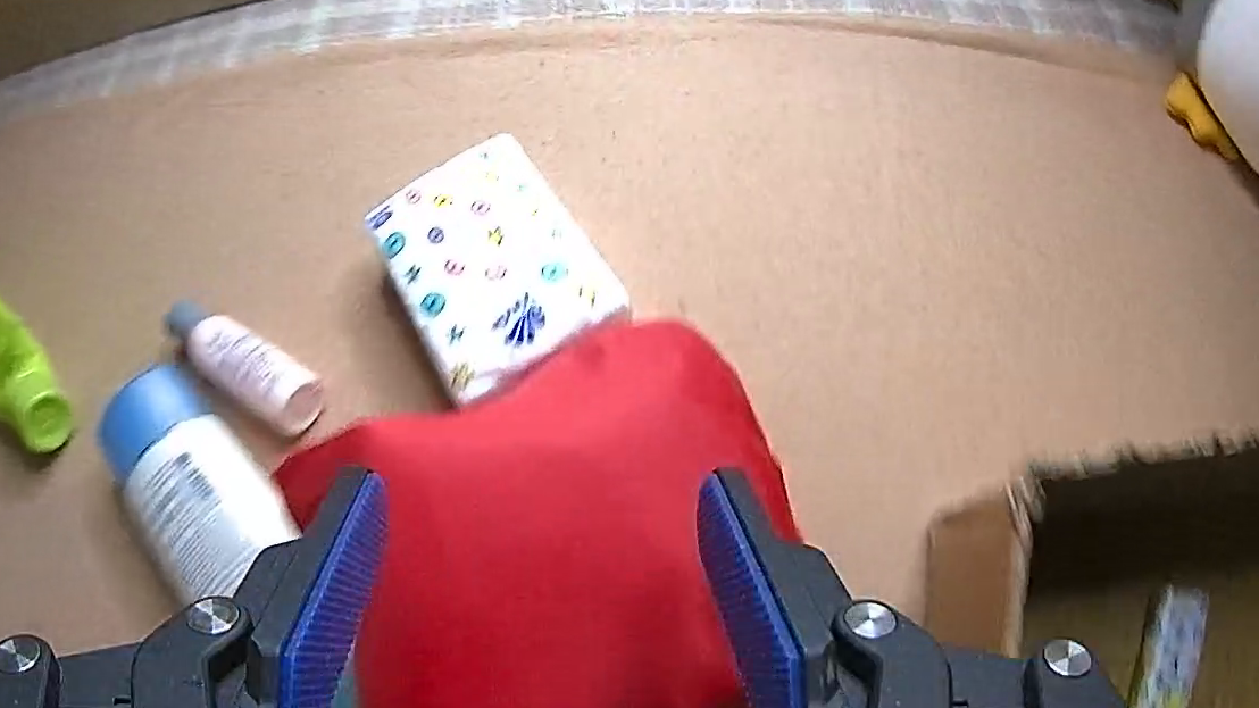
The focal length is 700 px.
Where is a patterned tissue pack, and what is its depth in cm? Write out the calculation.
Pixel: (493, 274)
Endpoints: (408, 311), (571, 217)
Size in pixels = √((571 − 408)² + (311 − 217)²) = 188 px
Actual size ≈ 5.3 cm
Distance = focal length × actual size / size in pixels = 700 × 5.3 / 188 = 19.7 cm
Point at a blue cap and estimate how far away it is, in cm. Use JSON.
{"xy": [152, 402], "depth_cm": 20.3}
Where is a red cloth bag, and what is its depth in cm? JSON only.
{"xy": [538, 638], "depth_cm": 13.7}
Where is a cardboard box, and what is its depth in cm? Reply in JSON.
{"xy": [1011, 582], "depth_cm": 10.1}
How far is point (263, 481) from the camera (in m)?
0.198
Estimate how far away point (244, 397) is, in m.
0.212
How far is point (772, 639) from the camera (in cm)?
7.5
